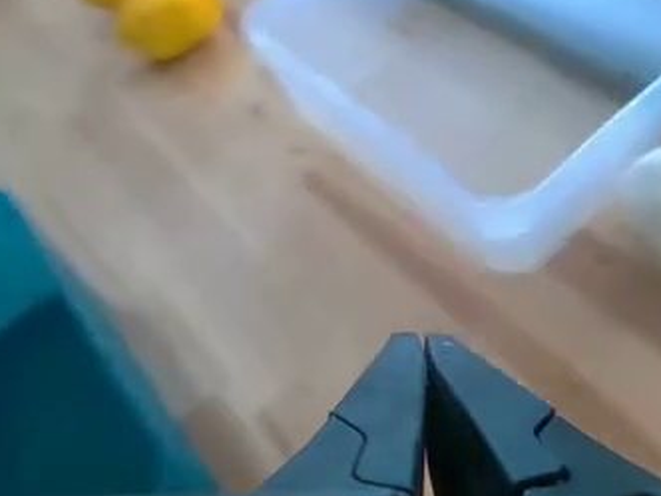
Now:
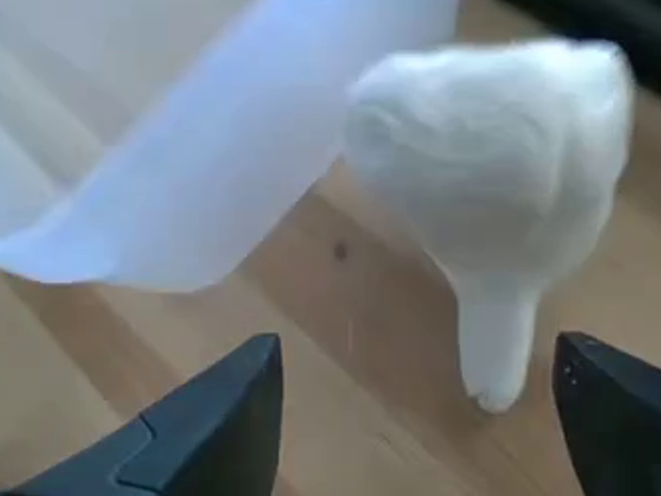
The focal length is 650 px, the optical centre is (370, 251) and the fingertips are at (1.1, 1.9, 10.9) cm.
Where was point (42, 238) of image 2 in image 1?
[514, 205]
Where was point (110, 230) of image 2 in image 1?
[537, 209]
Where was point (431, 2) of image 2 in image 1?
out of view
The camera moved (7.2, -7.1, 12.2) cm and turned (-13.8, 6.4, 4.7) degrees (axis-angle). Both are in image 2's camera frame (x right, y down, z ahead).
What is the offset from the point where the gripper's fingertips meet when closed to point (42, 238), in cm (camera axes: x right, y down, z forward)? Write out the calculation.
In image 1: (514, 205)
Lens distortion: small
Without the rotation = (514, 205) rotated by (13.8, -6.4, -4.7) degrees = (433, 35)
Parallax in x = 433 - 42 = 391 px
Pixels from centre = 433 - 370 = 63 px
Depth = (focal length × move right - pixels from centre × move ahead) / parallax = (650 × 7.2 - 63 × 12.2) / 391 = (4680 - 768.6) / 391 = 3911.4 / 391 = 10.0 cm
Right of the camera = (x - centre x) × depth / focal length = (42 - 370) × 10.0 / 650 = -5.0 cm
Down from the camera = (y - centre y) × depth / focal length = (238 - 251) × 10.0 / 650 = -0.2 cm
Offset = (right, down, depth) - fingertips = (-5.0, -0.2, 10.0) - (1.1, 1.9, 10.9) = (-6.1, -2.1, -0.9) cm
Between the fingers? no
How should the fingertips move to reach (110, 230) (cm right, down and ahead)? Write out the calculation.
In image 1: (537, 209)
Lens distortion: small
Without the rotation = (537, 209) rotated by (13.8, -6.4, -4.7) degrees = (457, 38)
Parallax in x = 457 - 110 = 347 px
Pixels from centre = 457 - 370 = 87 px
Depth = (focal length × move right - pixels from centre × move ahead) / parallax = (650 × 7.2 - 87 × 12.2) / 347 = (4680 - 1061.4) / 347 = 3618.6 / 347 = 10.4 cm
Right of the camera = (x - centre x) × depth / focal length = (110 - 370) × 10.4 / 650 = -4.2 cm
Down from the camera = (y - centre y) × depth / focal length = (230 - 251) × 10.4 / 650 = -0.3 cm
Offset = (right, down, depth) - fingertips = (-4.2, -0.3, 10.4) - (1.1, 1.9, 10.9) = (-5.3, -2.2, -0.5) cm
Between the fingers? no
